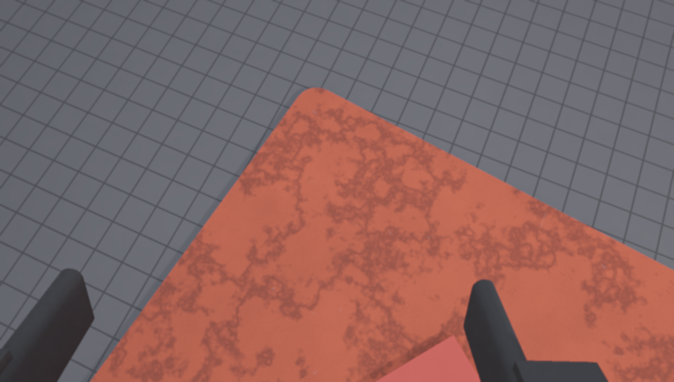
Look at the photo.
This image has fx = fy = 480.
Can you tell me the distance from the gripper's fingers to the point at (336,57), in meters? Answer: 0.19 meters.
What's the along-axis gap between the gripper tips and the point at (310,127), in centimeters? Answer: 16 centimeters.
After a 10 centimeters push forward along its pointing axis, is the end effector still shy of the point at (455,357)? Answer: No.
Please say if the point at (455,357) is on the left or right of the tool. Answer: Right.
